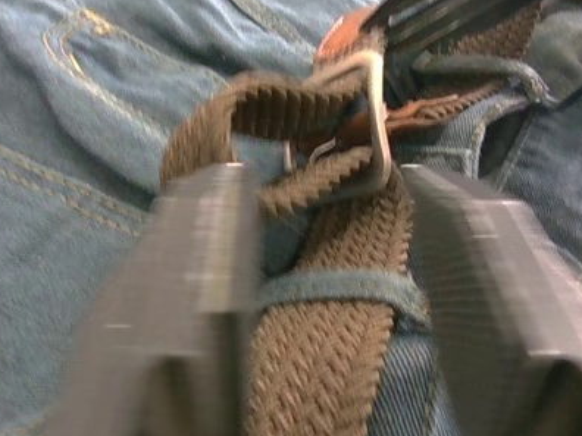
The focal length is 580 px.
less depth (the spot at column 525, row 99 vs the silver metal buckle near column 354, row 125):
the silver metal buckle near column 354, row 125
distance from the spot at column 350, row 288 to the spot at column 525, row 99:
12.9 centimeters
estimated 3D distance, the silver metal buckle near column 354, row 125 to the brown braided belt near column 321, row 338:
7.0 centimeters
camera range to the spot at column 350, row 288:
14.7 centimeters
